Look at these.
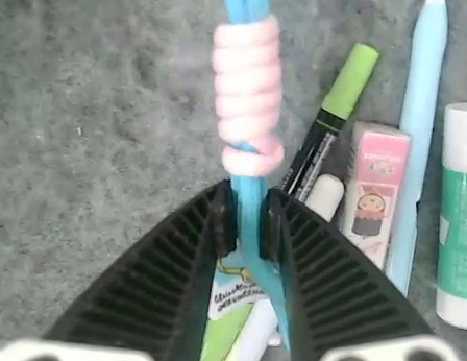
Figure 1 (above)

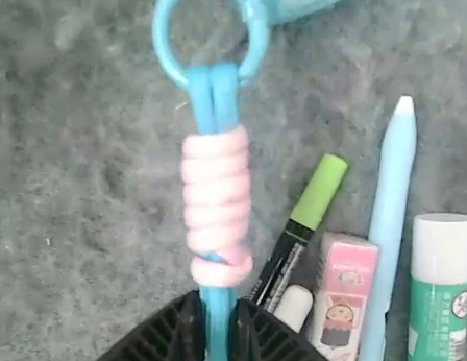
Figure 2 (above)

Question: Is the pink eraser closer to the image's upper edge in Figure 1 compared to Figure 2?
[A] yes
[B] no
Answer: [A]

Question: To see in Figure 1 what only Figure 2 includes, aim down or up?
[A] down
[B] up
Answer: [B]

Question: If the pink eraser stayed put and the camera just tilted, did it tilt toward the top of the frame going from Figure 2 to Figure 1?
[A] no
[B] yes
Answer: [A]

